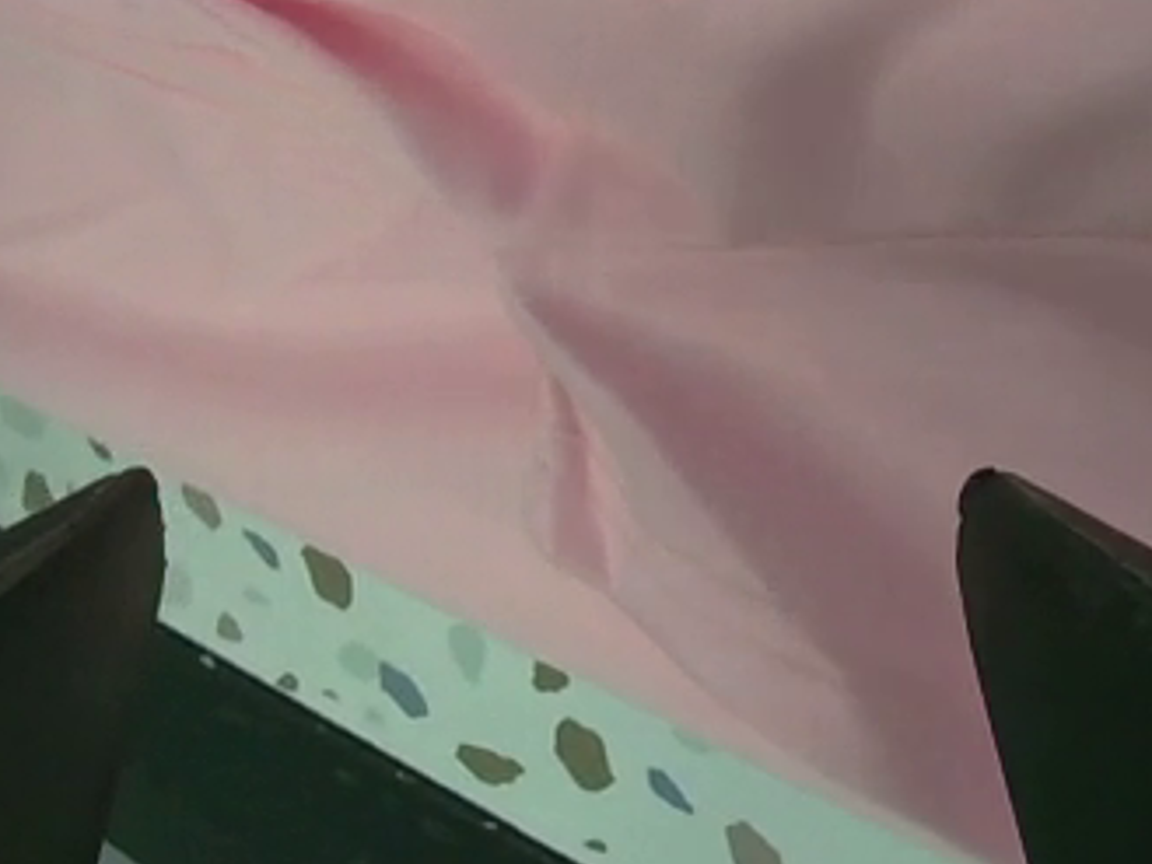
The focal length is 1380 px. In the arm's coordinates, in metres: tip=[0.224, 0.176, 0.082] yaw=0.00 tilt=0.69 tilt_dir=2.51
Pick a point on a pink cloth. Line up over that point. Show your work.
Pink cloth: pixel (593, 29)
Spot straight below the gripper: (834, 265)
Offset right in the image ≈ -0.041 m
Offset up in the image ≈ 0.029 m
Image right, in the arm's axes = (cos(yaw), sin(yaw)) = (cos(0.00), sin(0.00)) = (1.000, 0.000)
Image up, in the arm's axes = (-sin(yaw), cos(yaw)) = (0.000, 1.000)
Move = offset right × image right + offset up × image up = -0.041 × (1.000, 0.000) + 0.029 × (0.000, 1.000) = (-0.041, 0.029) m
Target = tip + move = (0.224, 0.176) + (-0.041, 0.029) = (0.183, 0.205) m
Distance to move = √((-0.041)² + 0.029²) = 0.050 m
Lined up before the move (within 0.02 m)? 0.050 ≥ 0.02, so no
